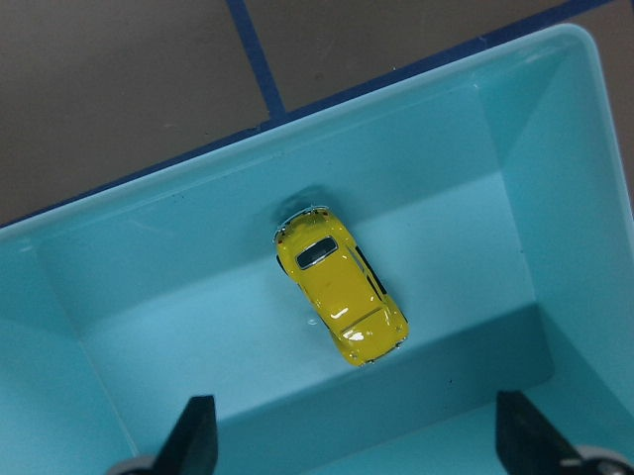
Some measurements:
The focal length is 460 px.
gripper-frame in-plane end effector move to the yellow beetle car ... 0.5 inches to the left; 1.5 inches up.
the yellow beetle car depth along approach from fingertips ... 4.4 inches.
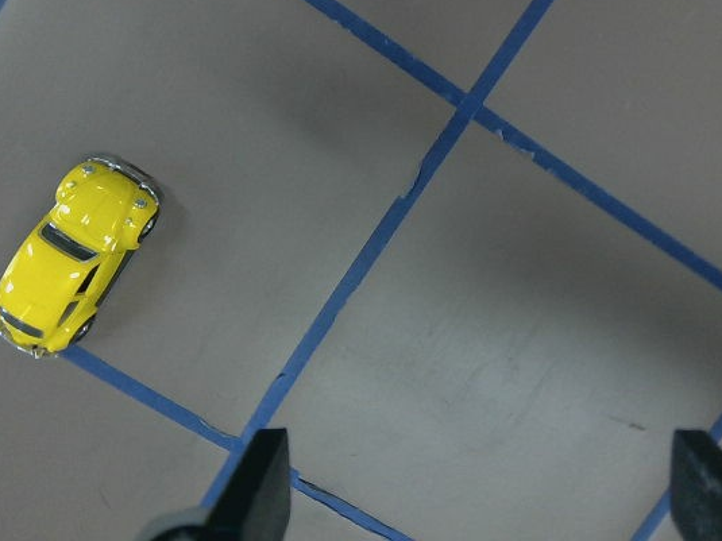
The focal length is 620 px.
gripper-frame in-plane end effector move to the yellow beetle car ... 7.6 inches to the left; 0.5 inches up.
the yellow beetle car depth along approach from fingertips ... 5.7 inches.
